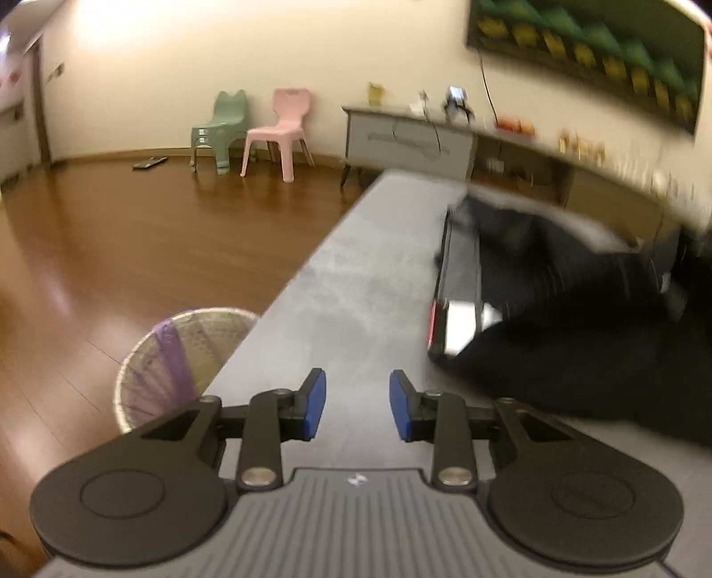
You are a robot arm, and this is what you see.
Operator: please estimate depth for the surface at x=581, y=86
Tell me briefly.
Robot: 1.17 metres.
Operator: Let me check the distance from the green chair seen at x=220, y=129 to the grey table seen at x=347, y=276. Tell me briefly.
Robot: About 1.95 metres.
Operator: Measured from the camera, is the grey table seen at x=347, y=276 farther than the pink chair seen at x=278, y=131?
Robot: no
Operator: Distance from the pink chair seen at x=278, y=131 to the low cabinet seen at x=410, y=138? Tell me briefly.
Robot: Estimated: 0.76 metres.
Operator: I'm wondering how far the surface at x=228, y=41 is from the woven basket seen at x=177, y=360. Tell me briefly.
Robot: 2.25 metres
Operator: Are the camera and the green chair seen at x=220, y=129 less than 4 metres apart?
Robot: yes
